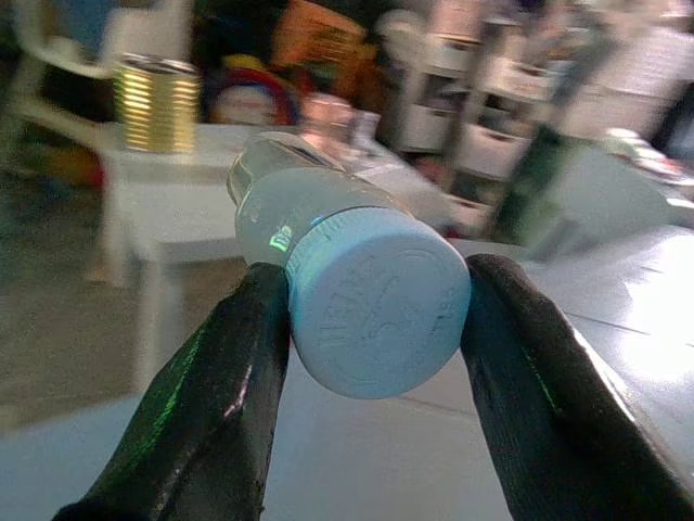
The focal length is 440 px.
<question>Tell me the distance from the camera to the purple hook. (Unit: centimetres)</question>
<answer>No purple hook in this image</answer>
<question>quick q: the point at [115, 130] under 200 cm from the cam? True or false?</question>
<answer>True</answer>
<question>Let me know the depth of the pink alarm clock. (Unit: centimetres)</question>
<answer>Not in view</answer>
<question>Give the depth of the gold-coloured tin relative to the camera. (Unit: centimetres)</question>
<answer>Approx. 88.3 cm</answer>
